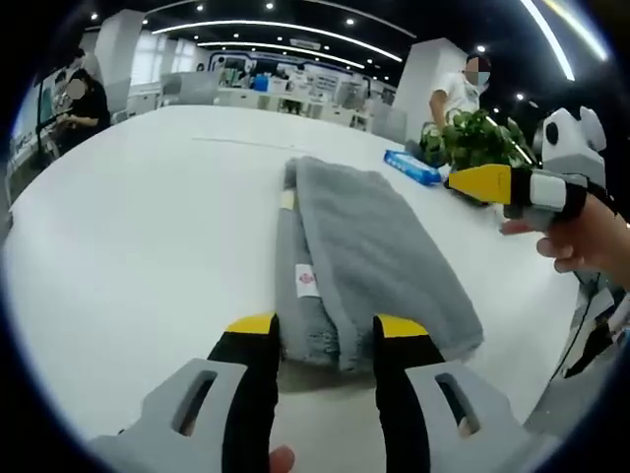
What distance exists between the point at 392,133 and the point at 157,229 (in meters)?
2.393

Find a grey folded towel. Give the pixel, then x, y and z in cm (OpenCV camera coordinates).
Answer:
[369,241], at (4.3, 1.3, 19.1)

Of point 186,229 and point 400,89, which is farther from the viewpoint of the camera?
point 400,89

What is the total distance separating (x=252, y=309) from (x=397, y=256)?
131 mm

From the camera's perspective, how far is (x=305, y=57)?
4296 millimetres

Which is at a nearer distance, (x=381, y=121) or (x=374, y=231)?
(x=374, y=231)

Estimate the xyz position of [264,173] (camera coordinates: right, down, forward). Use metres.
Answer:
(-0.089, -0.081, 0.298)

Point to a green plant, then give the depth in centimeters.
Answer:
(482, 142), 42.1 centimeters

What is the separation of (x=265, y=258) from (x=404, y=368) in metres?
0.136

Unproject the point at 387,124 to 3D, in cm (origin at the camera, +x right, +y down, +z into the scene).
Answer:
(71.4, -115.6, 206.1)

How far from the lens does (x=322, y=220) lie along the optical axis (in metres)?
0.197

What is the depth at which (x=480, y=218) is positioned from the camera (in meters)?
0.466

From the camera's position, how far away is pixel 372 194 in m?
0.275

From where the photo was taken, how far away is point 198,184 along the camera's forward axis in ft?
0.754

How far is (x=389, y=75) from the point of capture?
4.284m

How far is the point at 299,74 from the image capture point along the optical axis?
454.4cm

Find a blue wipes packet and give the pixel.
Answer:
(413, 168)

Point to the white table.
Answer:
(138, 228)

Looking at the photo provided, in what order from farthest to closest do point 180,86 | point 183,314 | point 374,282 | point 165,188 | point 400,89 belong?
1. point 400,89
2. point 180,86
3. point 165,188
4. point 374,282
5. point 183,314

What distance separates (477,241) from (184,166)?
0.532 m

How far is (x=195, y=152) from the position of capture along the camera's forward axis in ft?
1.016
